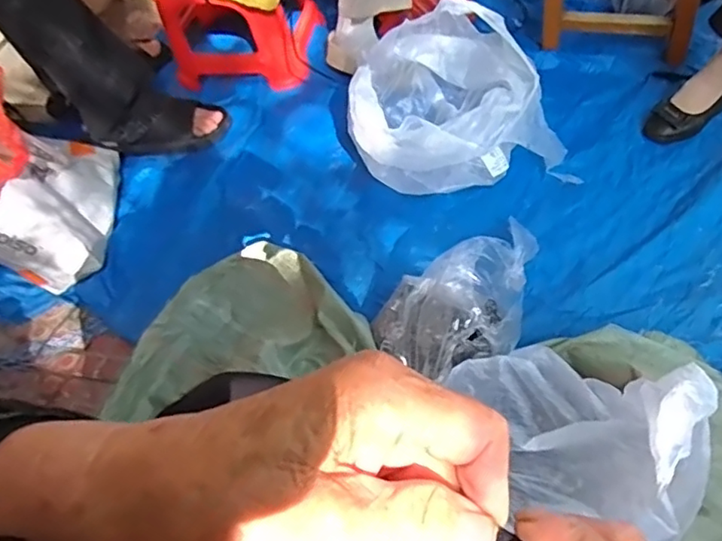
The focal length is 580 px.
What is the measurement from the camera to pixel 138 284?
3.661ft

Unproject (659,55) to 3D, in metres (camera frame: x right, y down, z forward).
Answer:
(0.644, -0.465, 1.154)

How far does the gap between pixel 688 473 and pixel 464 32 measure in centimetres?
97.7

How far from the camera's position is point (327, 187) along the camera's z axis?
116.5 cm

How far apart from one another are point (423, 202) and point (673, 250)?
1.468 feet

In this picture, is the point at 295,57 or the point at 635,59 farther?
the point at 295,57

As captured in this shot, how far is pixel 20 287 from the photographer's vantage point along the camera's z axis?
116.6 cm

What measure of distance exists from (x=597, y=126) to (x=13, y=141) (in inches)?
38.89

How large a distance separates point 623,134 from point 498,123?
0.867 feet

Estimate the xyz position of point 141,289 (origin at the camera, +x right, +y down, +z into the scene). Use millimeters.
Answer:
(-372, 32, 1115)

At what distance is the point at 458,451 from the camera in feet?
0.585

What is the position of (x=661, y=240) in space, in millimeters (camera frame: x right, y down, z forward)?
(511, -51, 916)

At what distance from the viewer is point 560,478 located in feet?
1.897

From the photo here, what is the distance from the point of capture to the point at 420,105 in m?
1.207

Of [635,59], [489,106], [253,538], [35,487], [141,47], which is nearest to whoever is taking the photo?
[253,538]

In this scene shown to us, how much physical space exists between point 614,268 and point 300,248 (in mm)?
549

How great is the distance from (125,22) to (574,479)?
1.560 meters

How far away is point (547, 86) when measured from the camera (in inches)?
46.67

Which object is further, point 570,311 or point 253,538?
point 570,311

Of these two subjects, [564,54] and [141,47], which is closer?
[564,54]

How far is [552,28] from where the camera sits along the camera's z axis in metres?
1.203

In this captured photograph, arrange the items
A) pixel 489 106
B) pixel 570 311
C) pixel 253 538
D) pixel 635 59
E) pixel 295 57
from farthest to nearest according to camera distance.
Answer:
pixel 295 57, pixel 635 59, pixel 489 106, pixel 570 311, pixel 253 538

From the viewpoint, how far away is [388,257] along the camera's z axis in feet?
3.398
